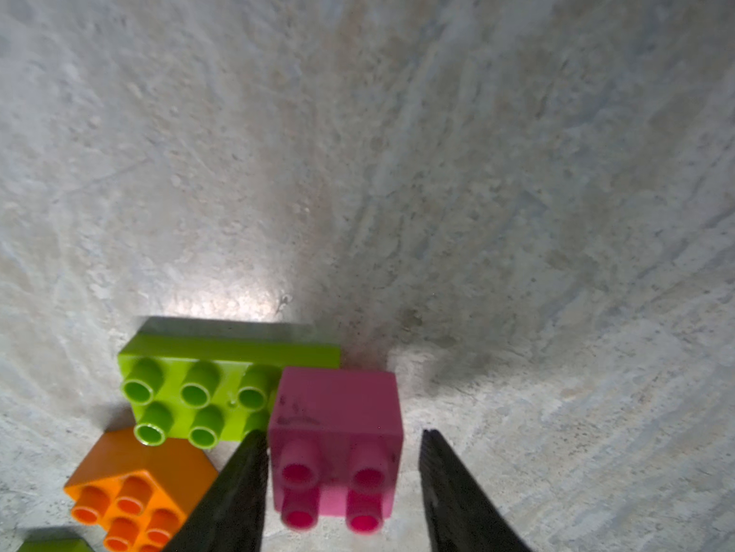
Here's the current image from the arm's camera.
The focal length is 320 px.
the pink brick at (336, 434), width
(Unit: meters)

0.031 m.

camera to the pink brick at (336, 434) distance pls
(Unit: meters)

0.074 m.

